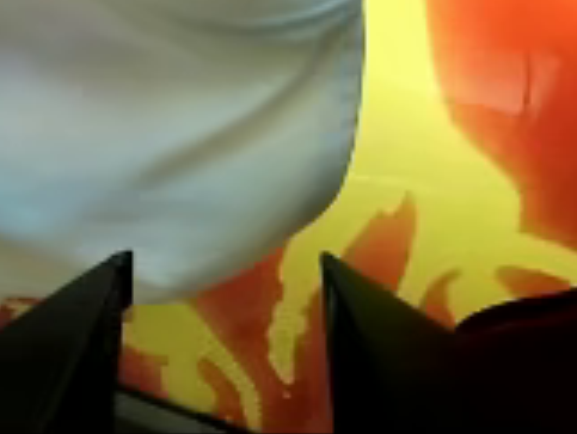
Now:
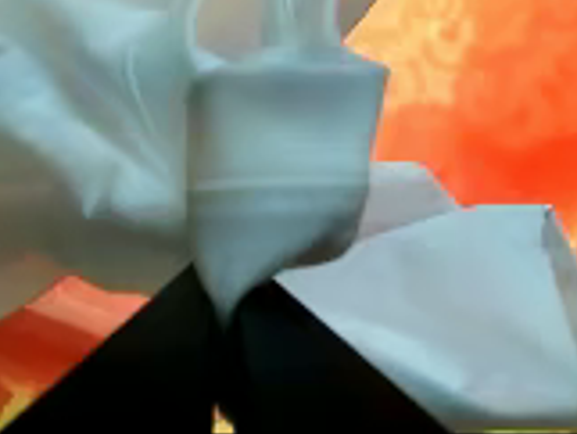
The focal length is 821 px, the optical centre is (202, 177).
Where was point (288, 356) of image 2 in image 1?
on the gripper
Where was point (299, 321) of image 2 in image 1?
on the gripper
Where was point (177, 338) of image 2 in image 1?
on the gripper
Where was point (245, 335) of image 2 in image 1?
on the gripper
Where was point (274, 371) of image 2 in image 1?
on the gripper
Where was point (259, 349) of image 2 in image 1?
on the gripper
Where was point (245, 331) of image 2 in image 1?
on the gripper
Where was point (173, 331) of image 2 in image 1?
on the gripper
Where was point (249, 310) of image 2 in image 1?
on the gripper
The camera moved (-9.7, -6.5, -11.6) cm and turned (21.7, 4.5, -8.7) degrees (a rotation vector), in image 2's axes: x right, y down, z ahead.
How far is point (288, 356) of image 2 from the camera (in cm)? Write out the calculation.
In image 1: it moves with the camera, so can't triangulate
Depth ≈ 11.8 cm
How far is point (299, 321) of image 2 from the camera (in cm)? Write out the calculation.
In image 1: it moves with the camera, so can't triangulate
Depth ≈ 13.0 cm
